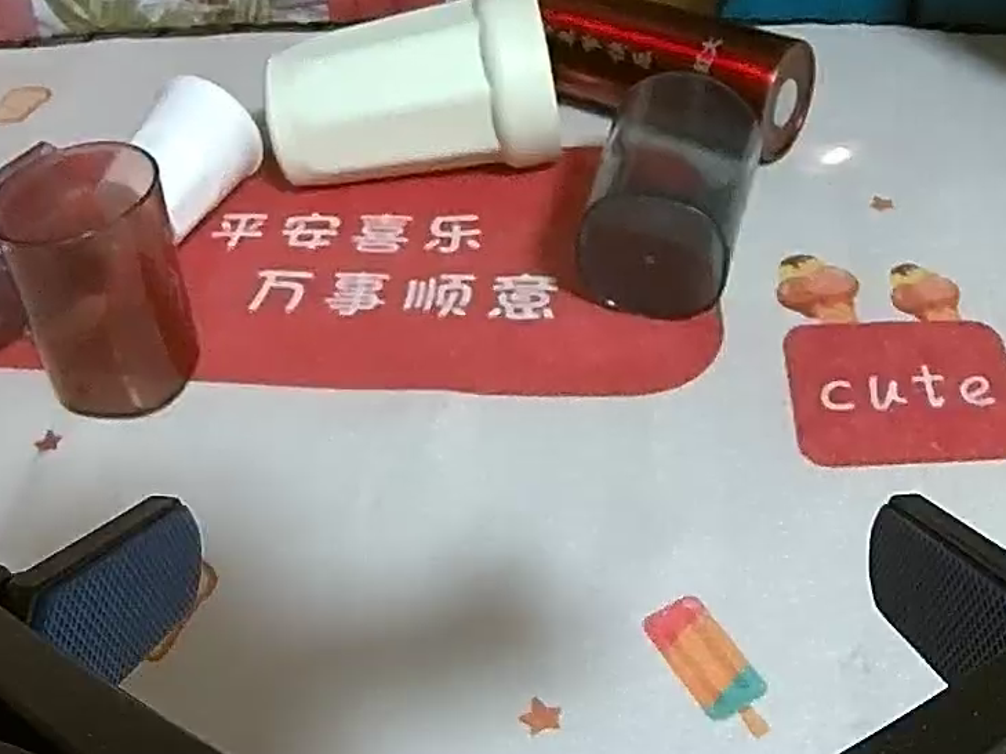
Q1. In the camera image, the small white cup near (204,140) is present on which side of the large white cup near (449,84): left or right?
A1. left

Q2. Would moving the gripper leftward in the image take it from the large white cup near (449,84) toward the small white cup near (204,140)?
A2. yes

